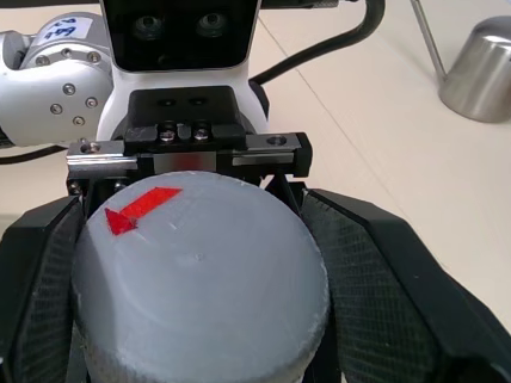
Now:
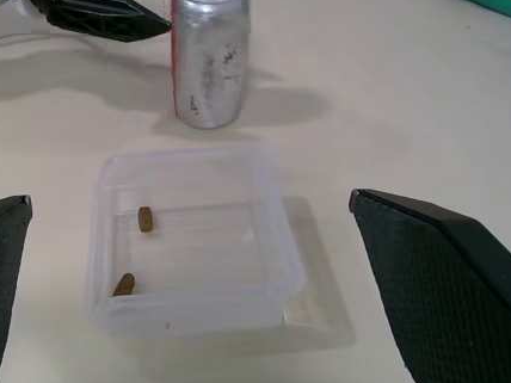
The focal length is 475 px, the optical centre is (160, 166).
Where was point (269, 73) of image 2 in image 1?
hidden
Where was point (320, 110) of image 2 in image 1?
hidden
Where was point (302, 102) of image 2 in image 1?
hidden
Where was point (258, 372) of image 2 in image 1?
out of view
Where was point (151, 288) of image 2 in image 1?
out of view
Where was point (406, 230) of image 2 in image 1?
on the gripper
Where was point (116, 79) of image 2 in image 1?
hidden
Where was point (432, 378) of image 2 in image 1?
on the gripper
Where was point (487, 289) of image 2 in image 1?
on the gripper
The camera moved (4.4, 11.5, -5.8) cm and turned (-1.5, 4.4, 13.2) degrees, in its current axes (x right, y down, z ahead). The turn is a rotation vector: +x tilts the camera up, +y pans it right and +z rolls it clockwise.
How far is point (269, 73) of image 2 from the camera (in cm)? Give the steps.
In image 1: hidden, so can't triangulate
Depth by eye ≈ 42.7 cm
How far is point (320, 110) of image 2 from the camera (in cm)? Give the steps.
In image 1: hidden, so can't triangulate
Depth by eye ≈ 38.3 cm
